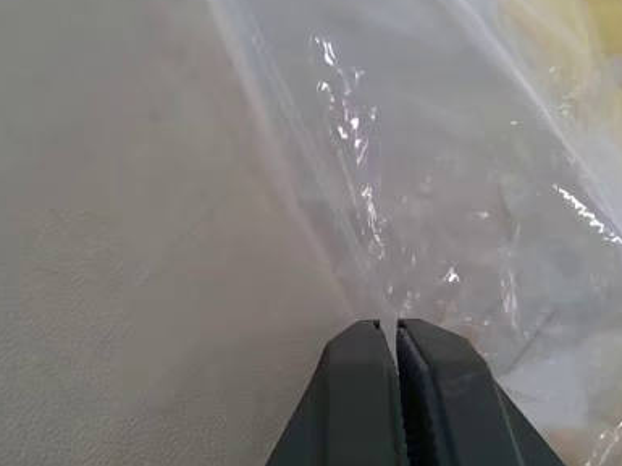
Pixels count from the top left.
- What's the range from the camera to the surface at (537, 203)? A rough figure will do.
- 5 inches
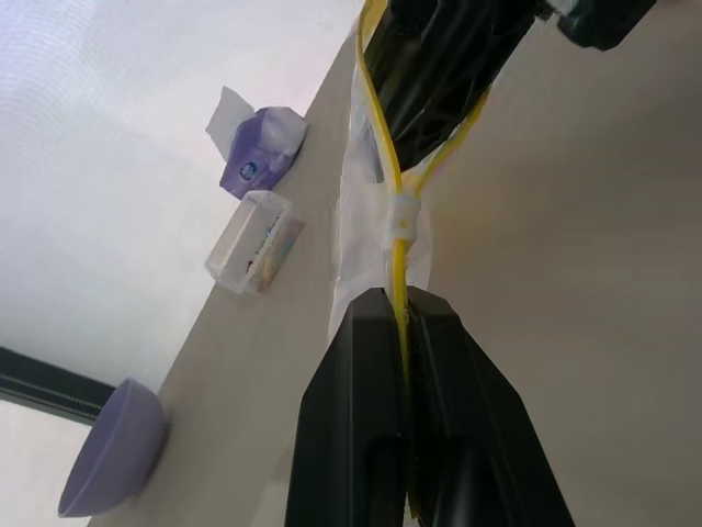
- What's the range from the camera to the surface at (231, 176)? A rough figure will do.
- 25 inches
